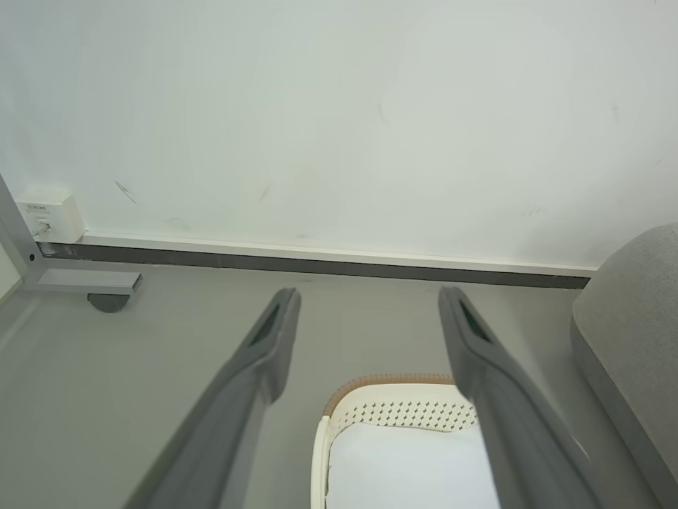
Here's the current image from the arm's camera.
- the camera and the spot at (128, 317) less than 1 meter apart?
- Yes.
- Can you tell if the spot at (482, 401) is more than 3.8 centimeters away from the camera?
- Yes.
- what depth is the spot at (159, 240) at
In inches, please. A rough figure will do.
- 30 inches.
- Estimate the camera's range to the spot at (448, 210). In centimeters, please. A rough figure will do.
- 73 centimeters.
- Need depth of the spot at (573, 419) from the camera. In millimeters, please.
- 564 millimeters.
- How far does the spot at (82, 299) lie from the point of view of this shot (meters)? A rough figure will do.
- 0.70 meters.
